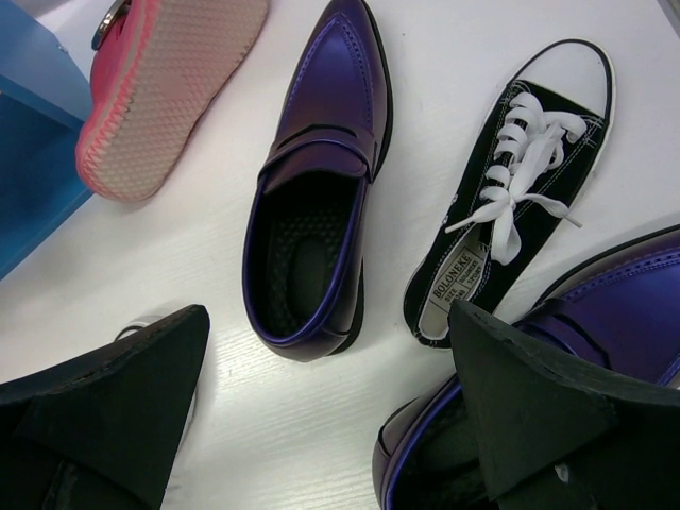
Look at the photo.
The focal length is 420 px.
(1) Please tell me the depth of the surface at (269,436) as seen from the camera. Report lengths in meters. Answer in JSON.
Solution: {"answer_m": 0.349}
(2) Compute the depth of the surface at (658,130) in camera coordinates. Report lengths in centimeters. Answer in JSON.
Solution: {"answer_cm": 31.9}
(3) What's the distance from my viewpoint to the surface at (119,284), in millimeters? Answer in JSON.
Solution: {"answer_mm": 403}
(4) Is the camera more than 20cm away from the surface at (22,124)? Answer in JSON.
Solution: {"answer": true}
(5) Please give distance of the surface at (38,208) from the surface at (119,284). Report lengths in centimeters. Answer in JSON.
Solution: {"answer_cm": 12.3}
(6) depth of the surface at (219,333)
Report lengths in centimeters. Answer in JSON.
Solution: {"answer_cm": 37.3}
